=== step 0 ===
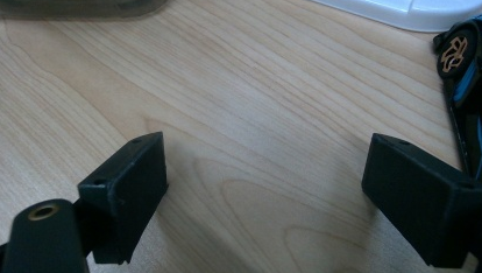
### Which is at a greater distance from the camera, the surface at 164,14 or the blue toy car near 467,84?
The surface at 164,14.

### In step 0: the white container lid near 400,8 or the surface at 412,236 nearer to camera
The surface at 412,236.

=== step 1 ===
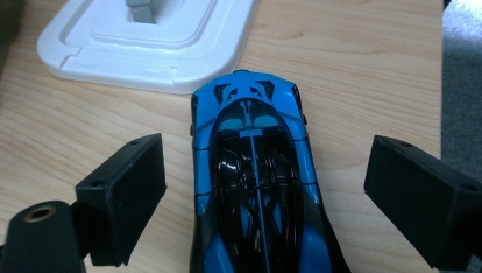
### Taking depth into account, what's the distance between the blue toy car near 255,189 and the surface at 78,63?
0.174 m.

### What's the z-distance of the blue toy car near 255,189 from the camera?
0.117 m.

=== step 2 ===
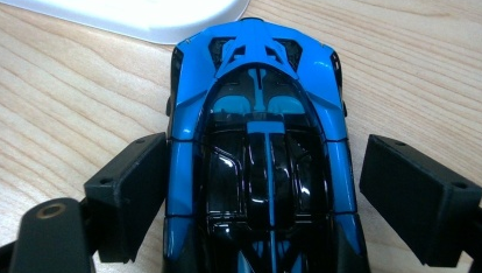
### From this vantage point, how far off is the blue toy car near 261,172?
0.071 m.

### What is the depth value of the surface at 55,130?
0.109 m.

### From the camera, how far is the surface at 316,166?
0.076 m.

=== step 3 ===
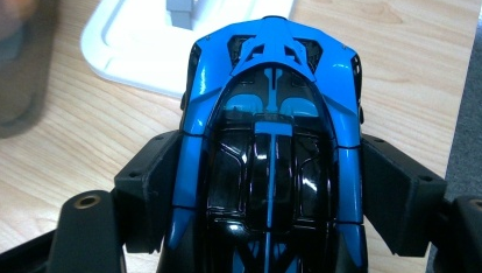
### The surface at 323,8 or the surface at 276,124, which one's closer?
The surface at 276,124.

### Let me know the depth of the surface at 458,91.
0.208 m.

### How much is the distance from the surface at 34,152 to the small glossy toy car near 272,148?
0.200 m.

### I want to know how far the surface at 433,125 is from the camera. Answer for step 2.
0.120 m.

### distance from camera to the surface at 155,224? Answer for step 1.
0.142 m.

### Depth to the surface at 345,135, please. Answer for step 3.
0.082 m.

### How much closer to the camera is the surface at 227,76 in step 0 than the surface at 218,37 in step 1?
0.074 m.

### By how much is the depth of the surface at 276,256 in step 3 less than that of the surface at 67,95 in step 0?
0.047 m.

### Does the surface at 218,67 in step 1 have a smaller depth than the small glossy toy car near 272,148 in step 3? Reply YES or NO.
NO.

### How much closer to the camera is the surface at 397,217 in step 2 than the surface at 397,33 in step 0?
0.069 m.

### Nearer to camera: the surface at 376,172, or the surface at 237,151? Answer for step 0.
The surface at 376,172.

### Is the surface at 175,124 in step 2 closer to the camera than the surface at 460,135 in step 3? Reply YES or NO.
YES.

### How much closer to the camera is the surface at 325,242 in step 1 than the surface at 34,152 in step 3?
0.081 m.

